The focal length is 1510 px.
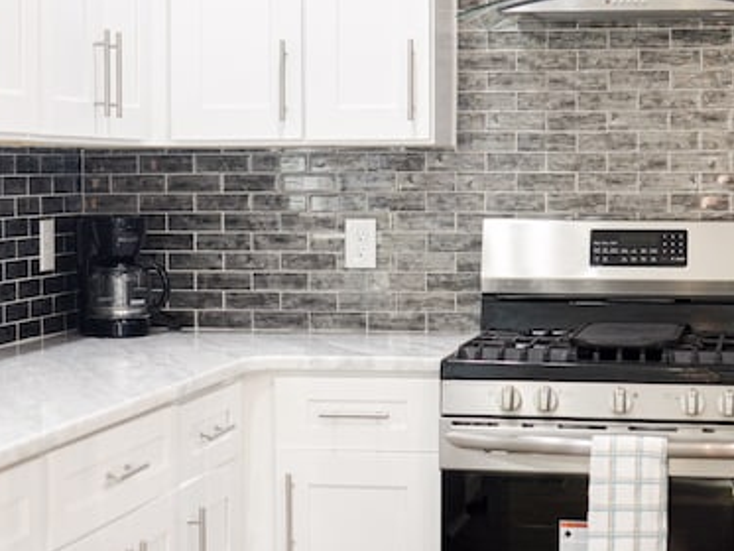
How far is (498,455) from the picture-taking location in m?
3.44

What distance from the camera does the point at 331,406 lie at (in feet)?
11.7

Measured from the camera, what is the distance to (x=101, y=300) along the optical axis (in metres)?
3.99

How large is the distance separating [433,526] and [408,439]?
0.21 metres

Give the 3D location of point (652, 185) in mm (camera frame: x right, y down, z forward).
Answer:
(754, -237, 3975)

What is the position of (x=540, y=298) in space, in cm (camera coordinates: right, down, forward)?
(46, 6, 399)

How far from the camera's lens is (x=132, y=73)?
3620 millimetres

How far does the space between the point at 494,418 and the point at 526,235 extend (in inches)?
28.1

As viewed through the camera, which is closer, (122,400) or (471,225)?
(122,400)

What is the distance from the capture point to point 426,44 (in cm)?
371

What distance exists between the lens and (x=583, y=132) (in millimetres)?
4001

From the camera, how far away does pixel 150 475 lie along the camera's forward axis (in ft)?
9.75

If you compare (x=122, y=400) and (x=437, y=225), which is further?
(x=437, y=225)

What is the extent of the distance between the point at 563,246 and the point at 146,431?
145 centimetres

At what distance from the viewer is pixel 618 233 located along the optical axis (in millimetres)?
3947

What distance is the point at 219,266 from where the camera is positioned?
4.21 meters

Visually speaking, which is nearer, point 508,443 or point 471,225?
point 508,443

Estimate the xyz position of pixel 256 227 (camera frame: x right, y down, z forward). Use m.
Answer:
(-0.30, -0.13, 4.18)

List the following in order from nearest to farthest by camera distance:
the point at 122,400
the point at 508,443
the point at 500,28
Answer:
the point at 122,400, the point at 508,443, the point at 500,28

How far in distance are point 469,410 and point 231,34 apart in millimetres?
1129

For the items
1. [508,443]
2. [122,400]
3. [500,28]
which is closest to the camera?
[122,400]

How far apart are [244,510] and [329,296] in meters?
0.78

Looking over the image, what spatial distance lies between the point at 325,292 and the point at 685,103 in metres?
1.10
